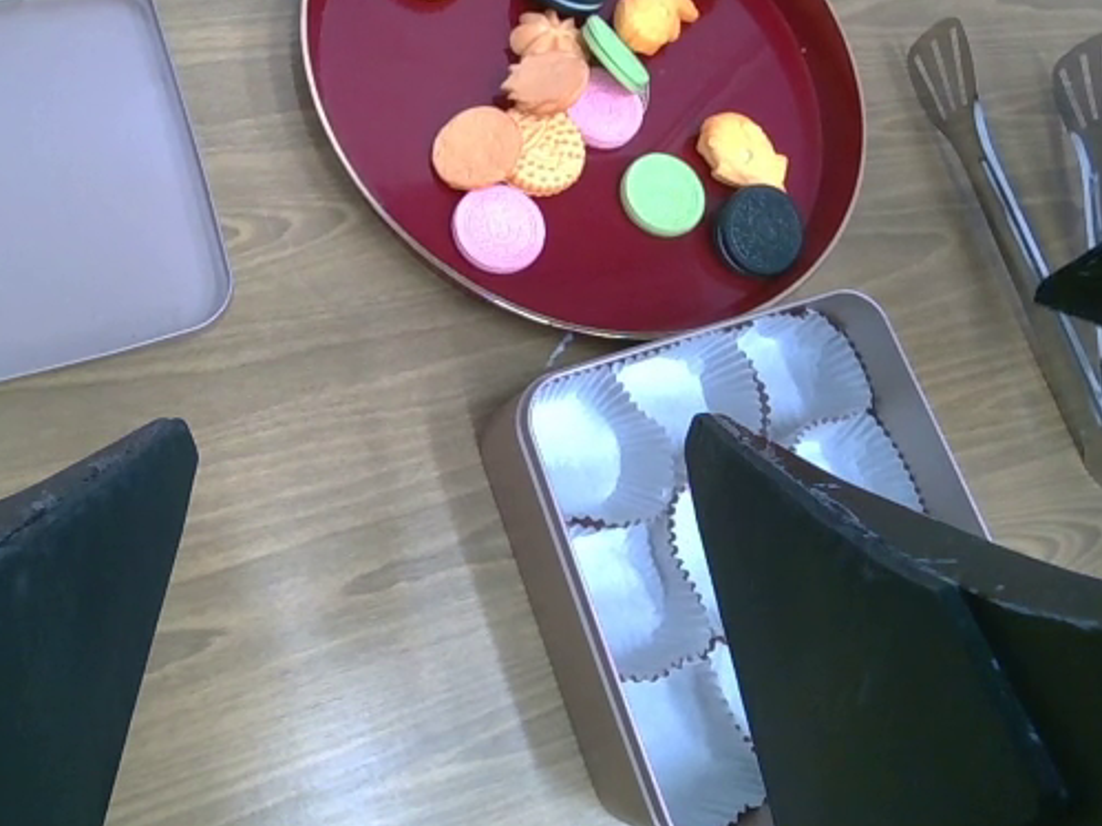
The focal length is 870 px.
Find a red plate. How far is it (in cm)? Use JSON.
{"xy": [398, 62], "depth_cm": 42.7}
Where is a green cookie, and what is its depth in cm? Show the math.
Position in the image: (663, 191)
Edge pixels: (632, 164), (695, 227)
Apparent size = sqrt((695 - 632)**2 + (227 - 164)**2) = 89 px
Real size ~ 4.4 cm
Distance from the camera = focal length * real size / apparent size = 870 * 4.4 / 89 = 43.0 cm
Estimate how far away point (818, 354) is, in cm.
40.8
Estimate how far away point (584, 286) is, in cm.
41.0
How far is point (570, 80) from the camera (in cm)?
41.2
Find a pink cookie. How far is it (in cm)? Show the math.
Position in the image: (500, 230)
Edge pixels: (453, 229), (544, 229)
Apparent size = 544 - 453 = 91 px
Real size ~ 4.4 cm
Distance from the camera = focal length * real size / apparent size = 870 * 4.4 / 91 = 42.1 cm
